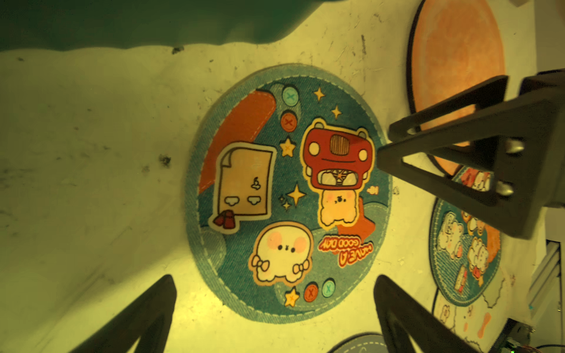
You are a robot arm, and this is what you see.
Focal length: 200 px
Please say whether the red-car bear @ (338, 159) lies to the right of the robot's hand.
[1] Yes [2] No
[1]

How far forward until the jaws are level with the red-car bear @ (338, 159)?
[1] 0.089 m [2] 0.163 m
[1]

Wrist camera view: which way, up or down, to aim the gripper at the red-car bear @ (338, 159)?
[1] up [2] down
[1]

